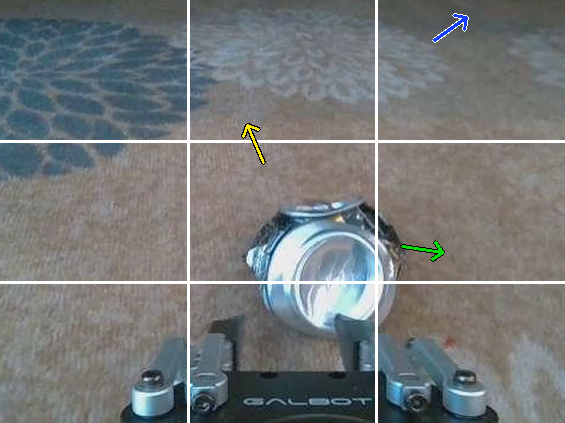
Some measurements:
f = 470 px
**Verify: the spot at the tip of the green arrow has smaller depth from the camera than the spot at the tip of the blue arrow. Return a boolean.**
True

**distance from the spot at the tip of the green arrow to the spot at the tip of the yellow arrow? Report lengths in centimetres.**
The straight-line distance between the spot at the tip of the green arrow and the spot at the tip of the yellow arrow is 20.6 centimetres.

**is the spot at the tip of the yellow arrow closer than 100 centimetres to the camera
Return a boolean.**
True

